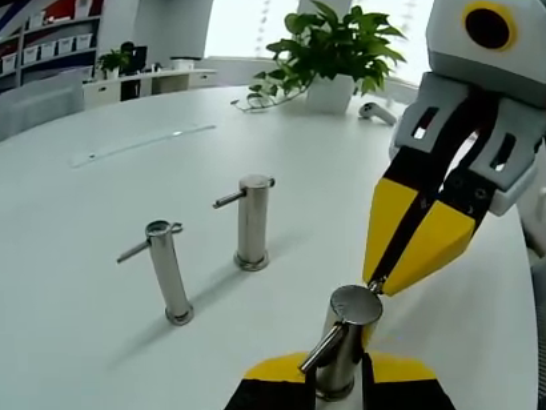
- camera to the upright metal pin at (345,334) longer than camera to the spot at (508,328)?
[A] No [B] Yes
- [A] No
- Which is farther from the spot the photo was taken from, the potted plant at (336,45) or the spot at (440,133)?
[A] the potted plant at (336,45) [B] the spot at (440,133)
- [A] the potted plant at (336,45)
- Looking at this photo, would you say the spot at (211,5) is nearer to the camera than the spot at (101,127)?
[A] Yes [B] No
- [B] No
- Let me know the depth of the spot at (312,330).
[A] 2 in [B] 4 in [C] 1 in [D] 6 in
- [D] 6 in
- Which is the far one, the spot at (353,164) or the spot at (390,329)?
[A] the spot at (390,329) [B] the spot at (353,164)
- [B] the spot at (353,164)
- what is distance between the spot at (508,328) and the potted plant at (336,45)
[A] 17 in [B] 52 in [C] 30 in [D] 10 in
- [C] 30 in
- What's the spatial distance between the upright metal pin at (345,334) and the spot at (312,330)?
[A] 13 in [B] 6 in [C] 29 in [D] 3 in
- [D] 3 in
